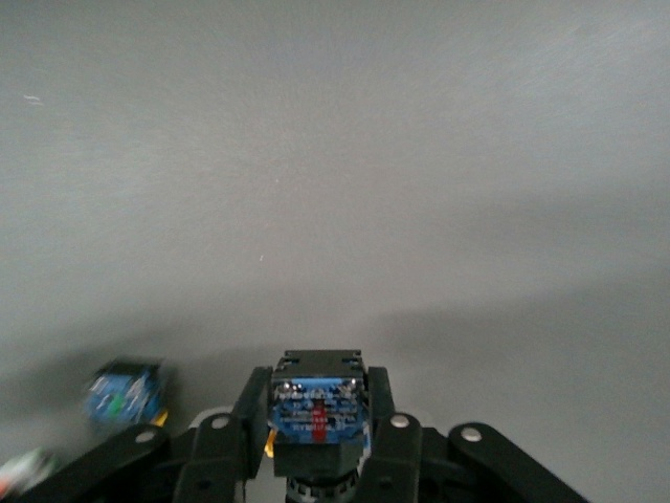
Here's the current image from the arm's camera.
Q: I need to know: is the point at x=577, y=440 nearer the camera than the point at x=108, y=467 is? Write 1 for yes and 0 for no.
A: 0
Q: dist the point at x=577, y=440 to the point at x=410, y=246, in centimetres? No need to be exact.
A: 18 centimetres
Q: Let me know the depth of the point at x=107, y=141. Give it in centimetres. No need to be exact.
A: 25 centimetres
